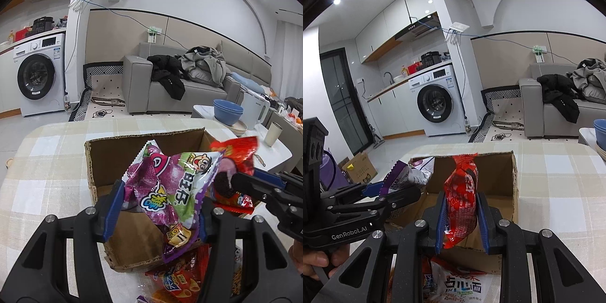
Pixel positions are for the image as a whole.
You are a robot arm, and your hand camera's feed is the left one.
Operator: Where along the depth axis is pixel x=113, y=90, counting from the camera in mm? Format: JSON
Robot: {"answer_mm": 2409}
Operator: How much distance separates the camera from pixel x=100, y=104 in mm? Format: JSON
Robot: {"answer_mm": 1932}
Operator: Find out if the purple bag near x=171, y=185 is farther than 77 mm from the camera
Format: JSON
Robot: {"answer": true}
Operator: For pixel x=210, y=42 and pixel x=270, y=153, which is farther from the camera? Format: JSON
Robot: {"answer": "pixel x=210, y=42"}
